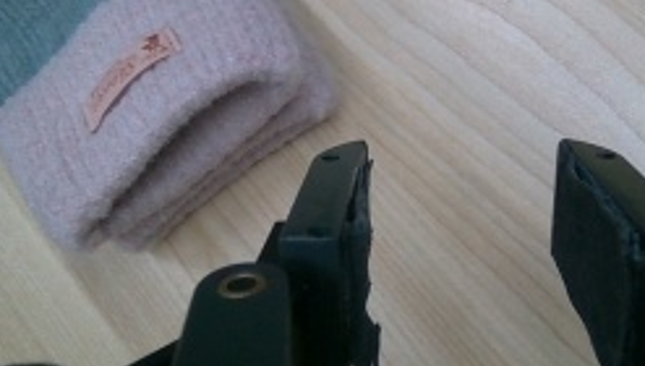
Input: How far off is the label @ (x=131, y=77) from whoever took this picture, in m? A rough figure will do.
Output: I'd say 0.15 metres.
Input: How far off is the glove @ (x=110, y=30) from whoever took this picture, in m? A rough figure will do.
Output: I'd say 0.16 metres.
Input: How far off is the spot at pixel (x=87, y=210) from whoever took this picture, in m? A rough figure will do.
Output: I'd say 0.15 metres.
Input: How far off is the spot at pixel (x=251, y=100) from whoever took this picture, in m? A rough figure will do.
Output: I'd say 0.16 metres.
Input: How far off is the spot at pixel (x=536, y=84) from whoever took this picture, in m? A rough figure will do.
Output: I'd say 0.17 metres.
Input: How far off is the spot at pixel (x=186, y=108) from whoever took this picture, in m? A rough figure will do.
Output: I'd say 0.14 metres.
